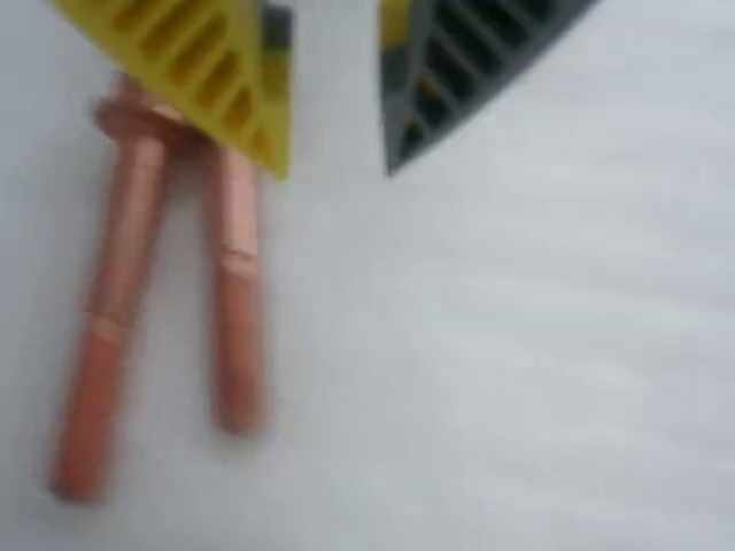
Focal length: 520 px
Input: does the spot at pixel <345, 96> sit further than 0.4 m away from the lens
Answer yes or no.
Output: No.
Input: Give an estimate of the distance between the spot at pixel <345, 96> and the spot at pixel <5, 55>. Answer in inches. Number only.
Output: 4.8
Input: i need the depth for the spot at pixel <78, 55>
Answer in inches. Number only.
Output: 7.2
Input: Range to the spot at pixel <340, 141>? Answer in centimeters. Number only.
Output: 18.9
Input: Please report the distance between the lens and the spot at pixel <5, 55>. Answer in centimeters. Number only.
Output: 18.3
